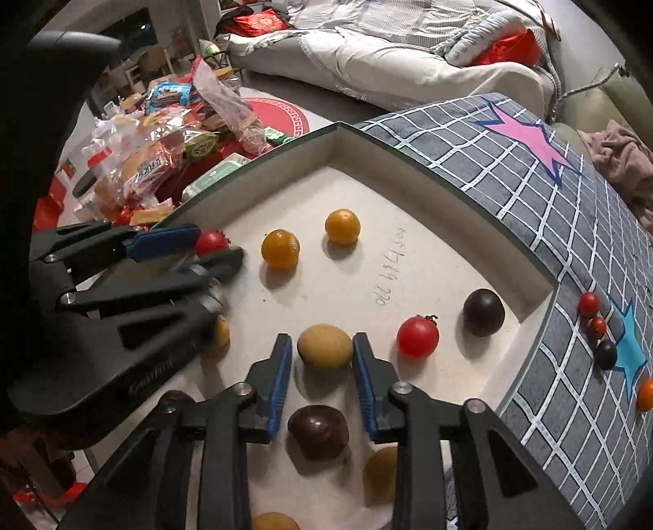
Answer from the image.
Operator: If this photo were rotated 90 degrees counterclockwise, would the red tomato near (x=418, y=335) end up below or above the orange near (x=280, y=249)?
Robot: above
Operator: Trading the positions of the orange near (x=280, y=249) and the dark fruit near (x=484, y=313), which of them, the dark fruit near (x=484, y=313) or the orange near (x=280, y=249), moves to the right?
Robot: the orange
